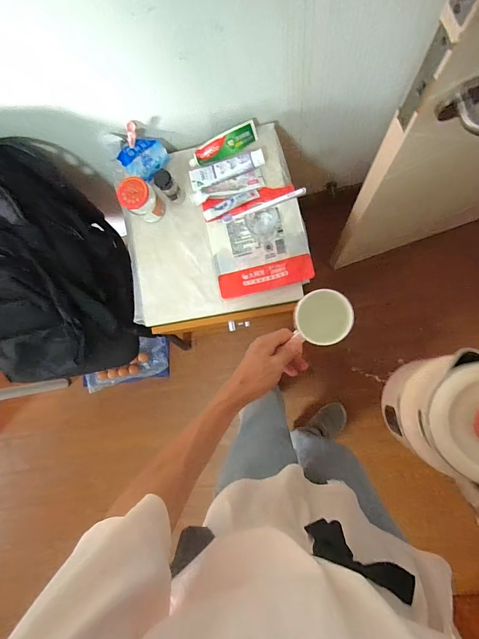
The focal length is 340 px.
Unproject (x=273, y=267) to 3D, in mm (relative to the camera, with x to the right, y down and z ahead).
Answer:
(80, -124, 812)

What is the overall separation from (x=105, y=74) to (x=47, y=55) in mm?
99

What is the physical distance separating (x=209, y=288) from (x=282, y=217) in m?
0.24

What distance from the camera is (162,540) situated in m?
0.35

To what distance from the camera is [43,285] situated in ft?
2.70

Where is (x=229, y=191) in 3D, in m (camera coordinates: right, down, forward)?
(-0.025, -0.304, 0.814)

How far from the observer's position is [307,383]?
1301 mm

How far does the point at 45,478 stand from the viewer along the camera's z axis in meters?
1.60

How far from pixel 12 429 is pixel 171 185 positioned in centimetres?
139.5

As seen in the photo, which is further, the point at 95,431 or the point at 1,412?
the point at 95,431

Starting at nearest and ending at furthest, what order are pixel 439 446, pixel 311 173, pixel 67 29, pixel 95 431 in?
pixel 439 446 → pixel 67 29 → pixel 311 173 → pixel 95 431

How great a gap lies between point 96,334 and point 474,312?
142.8cm

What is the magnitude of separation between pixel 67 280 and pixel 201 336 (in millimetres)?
625

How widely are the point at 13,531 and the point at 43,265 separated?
1.48 metres

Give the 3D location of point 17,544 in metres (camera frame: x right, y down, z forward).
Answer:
(-1.037, 1.053, 1.602)

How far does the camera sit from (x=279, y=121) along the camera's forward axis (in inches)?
32.60

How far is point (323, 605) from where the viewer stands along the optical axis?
0.30 meters

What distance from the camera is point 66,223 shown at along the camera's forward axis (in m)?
0.82

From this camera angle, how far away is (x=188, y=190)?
2.751 ft

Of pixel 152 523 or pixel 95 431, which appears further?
pixel 95 431

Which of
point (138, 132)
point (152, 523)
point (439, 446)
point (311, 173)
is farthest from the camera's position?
point (311, 173)

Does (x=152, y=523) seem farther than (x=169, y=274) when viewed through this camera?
No

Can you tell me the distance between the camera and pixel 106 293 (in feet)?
3.09
